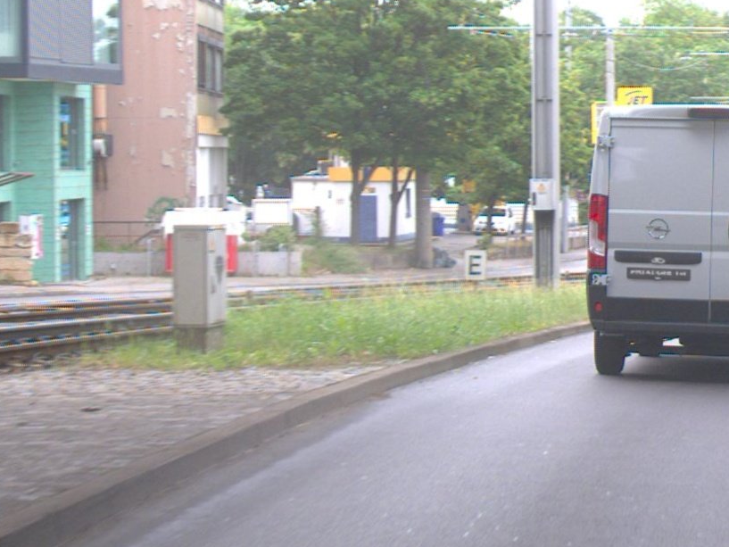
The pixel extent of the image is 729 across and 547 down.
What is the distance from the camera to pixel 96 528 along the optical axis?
12.7 metres

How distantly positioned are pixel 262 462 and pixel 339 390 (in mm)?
3906

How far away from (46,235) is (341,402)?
52.4m

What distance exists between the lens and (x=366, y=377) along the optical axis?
21601 millimetres

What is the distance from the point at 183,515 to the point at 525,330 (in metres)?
15.9

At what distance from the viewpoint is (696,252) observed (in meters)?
23.9

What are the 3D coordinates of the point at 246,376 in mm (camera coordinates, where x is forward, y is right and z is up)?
(21968, -846, -733)

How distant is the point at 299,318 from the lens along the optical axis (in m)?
26.8

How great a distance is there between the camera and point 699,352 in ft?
81.3

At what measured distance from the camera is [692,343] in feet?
81.1

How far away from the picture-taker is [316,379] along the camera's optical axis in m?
20.7

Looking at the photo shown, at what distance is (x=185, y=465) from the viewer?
14.7m

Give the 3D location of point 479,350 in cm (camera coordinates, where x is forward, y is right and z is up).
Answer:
(2593, 98, -65)

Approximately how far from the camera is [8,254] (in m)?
68.0

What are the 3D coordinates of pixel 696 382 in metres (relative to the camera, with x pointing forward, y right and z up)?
(23.92, 2.60, -0.84)
